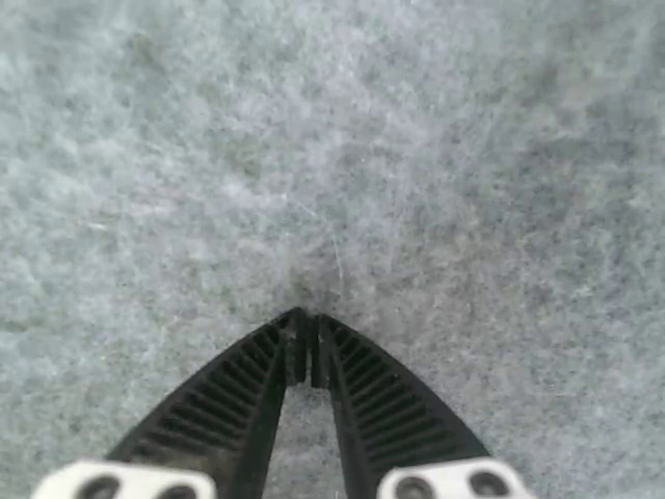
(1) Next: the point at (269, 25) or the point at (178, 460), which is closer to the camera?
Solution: point at (178, 460)
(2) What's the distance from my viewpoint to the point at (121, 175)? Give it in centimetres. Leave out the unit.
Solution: 10.5
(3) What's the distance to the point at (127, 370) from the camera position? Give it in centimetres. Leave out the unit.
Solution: 11.8
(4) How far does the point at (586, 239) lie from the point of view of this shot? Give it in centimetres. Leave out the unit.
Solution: 11.9
